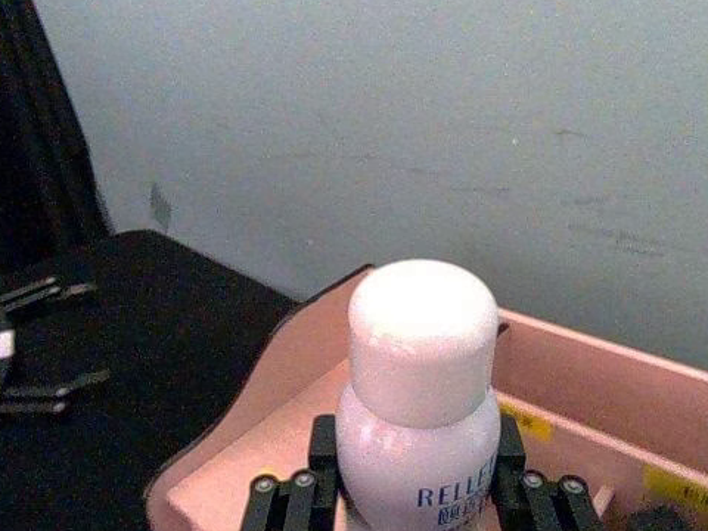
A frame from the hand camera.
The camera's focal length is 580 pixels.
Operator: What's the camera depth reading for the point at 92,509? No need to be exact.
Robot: 42 cm.
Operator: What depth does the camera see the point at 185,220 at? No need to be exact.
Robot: 79 cm.
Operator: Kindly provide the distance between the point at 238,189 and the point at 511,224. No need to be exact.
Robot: 36 cm.
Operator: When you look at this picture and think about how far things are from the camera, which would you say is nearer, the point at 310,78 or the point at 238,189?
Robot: The point at 310,78.
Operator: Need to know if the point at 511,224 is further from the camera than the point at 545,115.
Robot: Yes.
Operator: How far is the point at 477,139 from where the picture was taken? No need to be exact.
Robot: 39 cm.
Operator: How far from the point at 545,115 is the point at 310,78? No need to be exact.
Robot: 22 cm.
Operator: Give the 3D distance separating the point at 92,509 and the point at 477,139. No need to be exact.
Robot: 37 cm.
